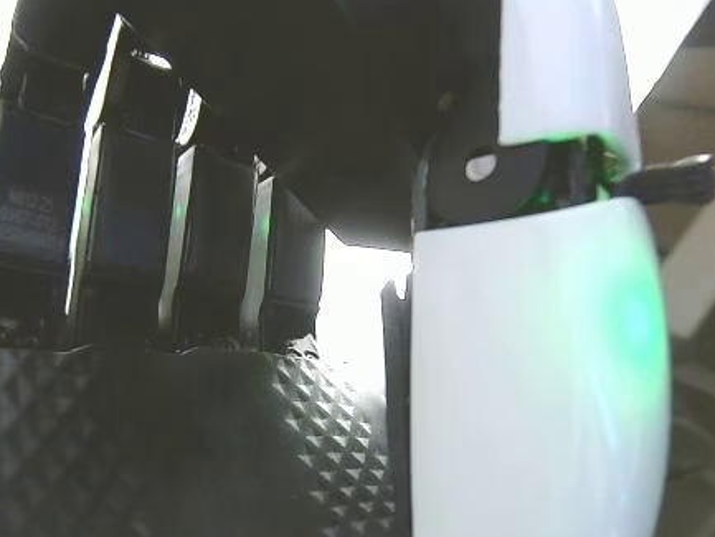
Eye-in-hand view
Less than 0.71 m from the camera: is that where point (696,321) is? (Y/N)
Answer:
N
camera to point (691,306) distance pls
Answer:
1.63 m
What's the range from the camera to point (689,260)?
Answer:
1.71 m
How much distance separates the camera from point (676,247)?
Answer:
1.74 m
